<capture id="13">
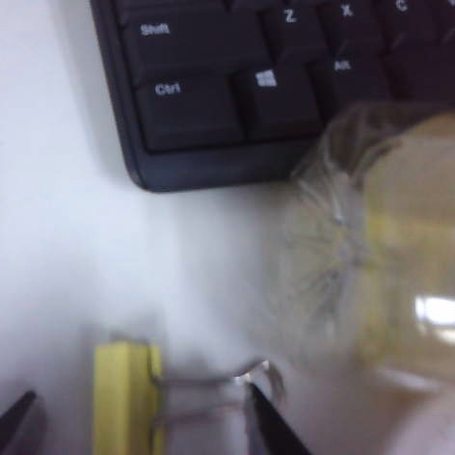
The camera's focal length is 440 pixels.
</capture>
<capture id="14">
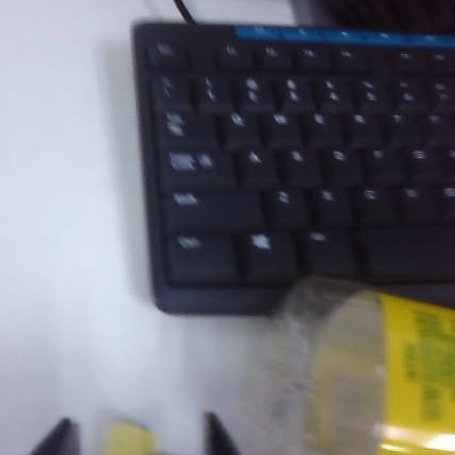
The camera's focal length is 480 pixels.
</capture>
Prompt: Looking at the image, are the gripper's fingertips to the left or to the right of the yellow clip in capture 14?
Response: Right

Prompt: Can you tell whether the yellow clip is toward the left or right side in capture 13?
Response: Left

